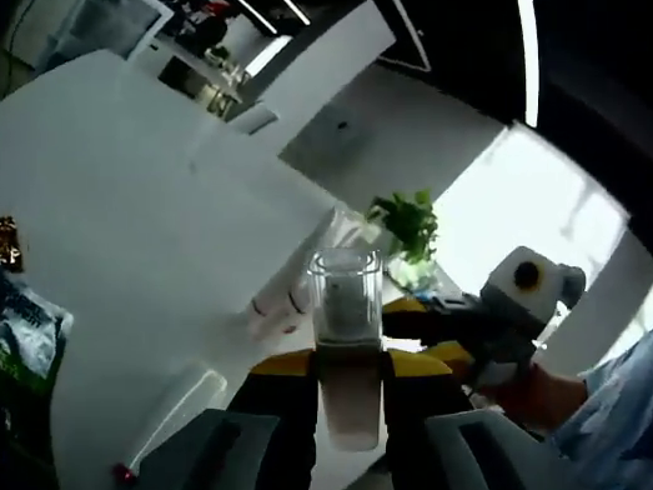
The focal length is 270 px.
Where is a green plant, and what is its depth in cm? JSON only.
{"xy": [412, 224], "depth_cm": 115.6}
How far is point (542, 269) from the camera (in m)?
0.169
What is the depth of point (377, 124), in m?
3.230
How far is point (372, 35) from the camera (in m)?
2.558
